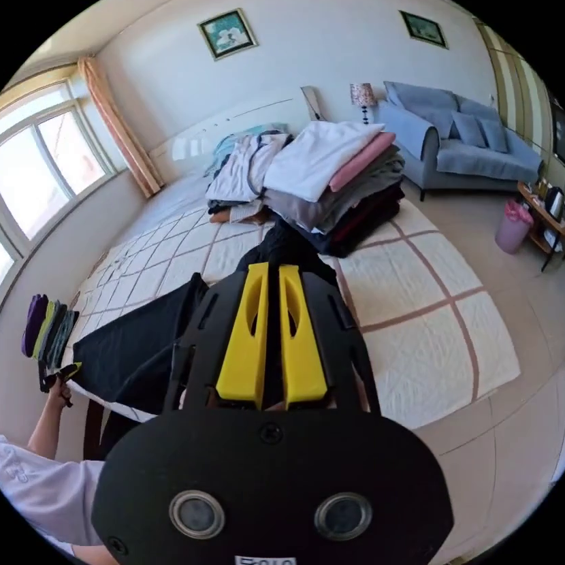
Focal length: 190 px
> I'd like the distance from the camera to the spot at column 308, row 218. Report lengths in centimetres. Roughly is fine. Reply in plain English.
The estimated depth of the spot at column 308, row 218 from the camera is 49 centimetres.
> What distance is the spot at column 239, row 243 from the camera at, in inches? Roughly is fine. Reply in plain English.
In this image, the depth of the spot at column 239, row 243 is roughly 30 inches.
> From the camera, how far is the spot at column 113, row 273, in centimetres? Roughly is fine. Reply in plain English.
In this image, the depth of the spot at column 113, row 273 is roughly 101 centimetres.
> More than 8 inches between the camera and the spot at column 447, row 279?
yes
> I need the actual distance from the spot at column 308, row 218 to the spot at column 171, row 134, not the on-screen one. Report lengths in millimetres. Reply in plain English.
Straight-line distance, the spot at column 308, row 218 to the spot at column 171, row 134: 2659 millimetres.
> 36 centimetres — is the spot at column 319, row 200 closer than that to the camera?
no
